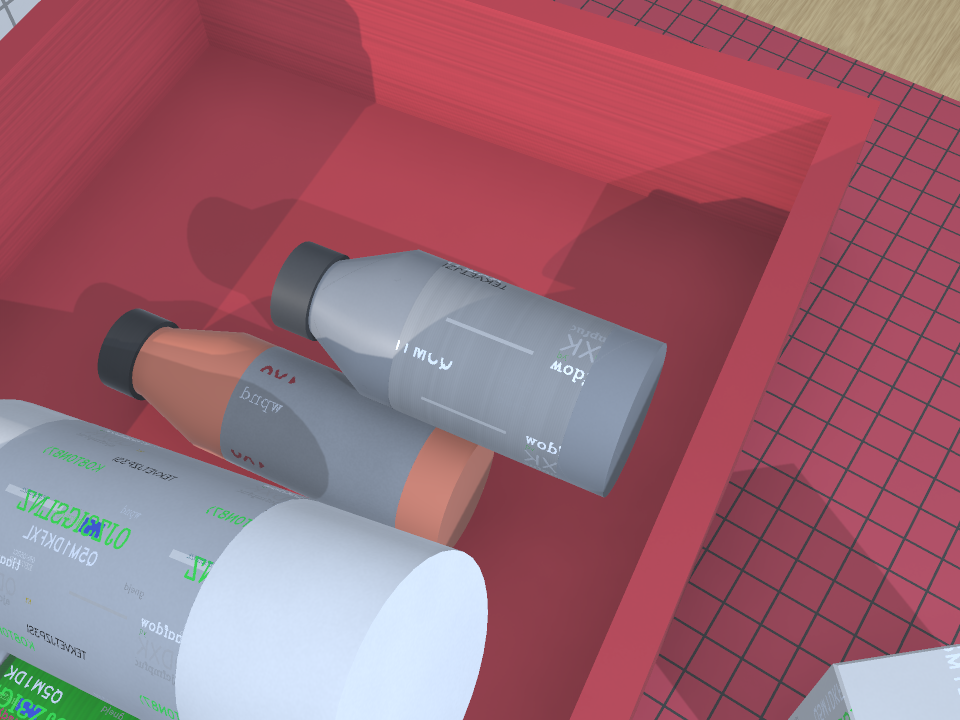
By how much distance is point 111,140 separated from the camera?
476 millimetres

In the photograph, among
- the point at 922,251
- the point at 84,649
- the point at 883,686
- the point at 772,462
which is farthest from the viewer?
the point at 922,251

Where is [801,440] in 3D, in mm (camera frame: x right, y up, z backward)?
(115, -29, -405)

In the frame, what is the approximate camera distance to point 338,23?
1.524ft

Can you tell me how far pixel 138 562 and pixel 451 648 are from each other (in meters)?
0.07

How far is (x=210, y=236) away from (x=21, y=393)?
95mm

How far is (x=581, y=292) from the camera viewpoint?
43.8cm

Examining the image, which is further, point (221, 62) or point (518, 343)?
point (221, 62)

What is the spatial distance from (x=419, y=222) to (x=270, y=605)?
0.26 metres

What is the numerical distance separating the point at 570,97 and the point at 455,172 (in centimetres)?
6.1

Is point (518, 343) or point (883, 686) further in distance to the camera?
point (518, 343)

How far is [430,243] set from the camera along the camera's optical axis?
45.2 cm

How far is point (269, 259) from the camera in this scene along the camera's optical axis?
44.9 centimetres

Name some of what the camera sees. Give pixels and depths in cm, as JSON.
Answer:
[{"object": "bottle", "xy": [297, 424], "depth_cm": 36.2}]

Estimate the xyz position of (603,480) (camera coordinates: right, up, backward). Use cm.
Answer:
(3.6, -3.5, -32.6)

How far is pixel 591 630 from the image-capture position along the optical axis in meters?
0.37

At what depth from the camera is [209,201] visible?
46.6 centimetres

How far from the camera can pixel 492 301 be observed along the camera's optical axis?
1.102 ft
